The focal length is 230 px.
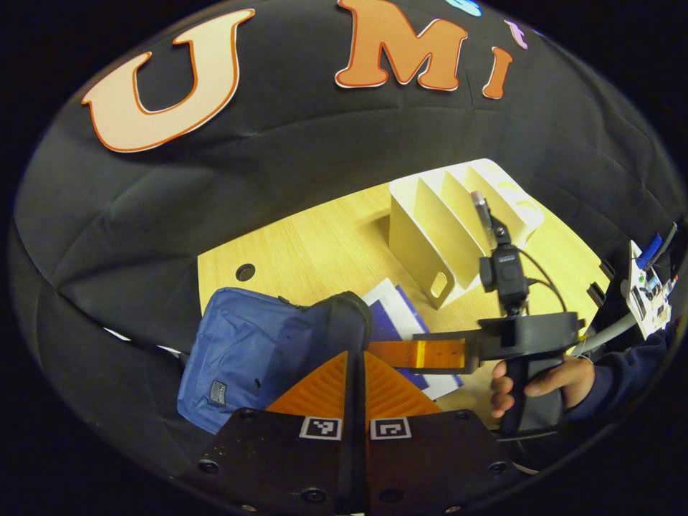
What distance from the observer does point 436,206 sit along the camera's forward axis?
0.452 metres

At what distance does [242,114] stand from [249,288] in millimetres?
450

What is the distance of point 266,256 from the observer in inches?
23.37

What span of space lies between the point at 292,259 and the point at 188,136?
418 millimetres

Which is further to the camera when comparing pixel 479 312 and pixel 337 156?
pixel 337 156

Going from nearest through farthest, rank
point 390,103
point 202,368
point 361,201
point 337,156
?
point 202,368 → point 390,103 → point 337,156 → point 361,201

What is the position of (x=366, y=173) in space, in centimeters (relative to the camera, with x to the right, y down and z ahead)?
(6.5, -28.1, 62.9)

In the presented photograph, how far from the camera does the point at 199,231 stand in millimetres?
532

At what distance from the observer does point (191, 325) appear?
67.4cm

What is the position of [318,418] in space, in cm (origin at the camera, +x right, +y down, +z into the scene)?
(-1.0, 7.0, 6.8)

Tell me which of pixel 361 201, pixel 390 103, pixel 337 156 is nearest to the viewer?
pixel 390 103

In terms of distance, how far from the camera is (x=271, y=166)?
471 mm

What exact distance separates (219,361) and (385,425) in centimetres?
36.6

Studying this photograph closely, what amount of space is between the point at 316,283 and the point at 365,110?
0.475 meters

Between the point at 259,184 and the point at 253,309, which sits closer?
the point at 253,309

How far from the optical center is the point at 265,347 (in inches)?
13.62

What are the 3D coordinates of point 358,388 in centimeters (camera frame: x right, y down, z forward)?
(0.7, 7.3, 9.6)

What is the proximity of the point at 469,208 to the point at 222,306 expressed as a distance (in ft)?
1.887

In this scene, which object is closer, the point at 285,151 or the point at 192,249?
the point at 285,151

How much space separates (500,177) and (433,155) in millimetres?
256

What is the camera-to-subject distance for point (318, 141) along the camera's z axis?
459 mm

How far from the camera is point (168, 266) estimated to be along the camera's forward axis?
0.525m

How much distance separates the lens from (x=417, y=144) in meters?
0.580
